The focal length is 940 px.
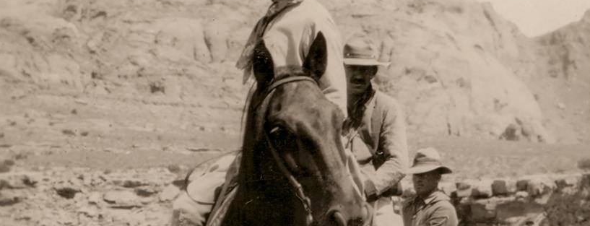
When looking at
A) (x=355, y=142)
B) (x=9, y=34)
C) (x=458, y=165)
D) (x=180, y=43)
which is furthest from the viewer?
(x=180, y=43)

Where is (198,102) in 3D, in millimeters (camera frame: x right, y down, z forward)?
(-6273, -710, 61564)

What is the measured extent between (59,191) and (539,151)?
101 ft

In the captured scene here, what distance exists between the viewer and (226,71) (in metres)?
69.9

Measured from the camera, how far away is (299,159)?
10.9 ft

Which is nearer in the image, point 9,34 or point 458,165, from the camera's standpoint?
point 458,165

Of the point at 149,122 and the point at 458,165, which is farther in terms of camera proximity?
the point at 149,122

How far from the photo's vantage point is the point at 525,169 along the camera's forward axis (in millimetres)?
45514

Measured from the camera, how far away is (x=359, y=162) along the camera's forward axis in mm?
6226

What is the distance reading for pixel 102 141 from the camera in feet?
148

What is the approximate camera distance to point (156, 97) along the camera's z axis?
196 feet

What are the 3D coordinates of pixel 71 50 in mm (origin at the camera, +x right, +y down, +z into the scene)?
(-15443, -4352, 65268)

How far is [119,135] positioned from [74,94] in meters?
10.3

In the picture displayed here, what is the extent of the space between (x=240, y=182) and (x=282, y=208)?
0.86 ft

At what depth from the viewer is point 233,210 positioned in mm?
3932

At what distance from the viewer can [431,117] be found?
70325 millimetres

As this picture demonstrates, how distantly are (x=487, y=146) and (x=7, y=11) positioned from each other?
40788mm

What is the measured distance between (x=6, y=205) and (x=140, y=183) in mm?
4379

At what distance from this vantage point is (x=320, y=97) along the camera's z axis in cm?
340

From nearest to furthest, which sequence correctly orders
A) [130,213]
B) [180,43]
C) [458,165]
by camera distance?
[130,213] → [458,165] → [180,43]

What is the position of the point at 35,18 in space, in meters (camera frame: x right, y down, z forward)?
(-18.55, -6.77, 67.45)

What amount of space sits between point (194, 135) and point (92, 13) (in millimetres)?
33965
